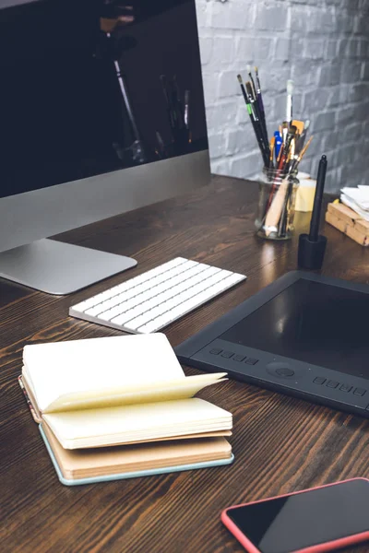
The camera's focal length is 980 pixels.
Q: How wide should I open the fingers to get around the stacked notebook at pixel (121, 408)?
A: ~11.8 cm
Q: Who is nearer to the camera, the paintbrush at pixel (289, 101) or the white keyboard at pixel (156, 296)?
A: The white keyboard
Q: Could you tell me how long the glass pencil cup at pixel (276, 204) is in the real world?
A: ~8.7 cm
Q: Measure how far the stacked notebook at pixel (121, 408) and the paintbrush at pixel (289, 101) are from each other.
A: ~57.5 cm
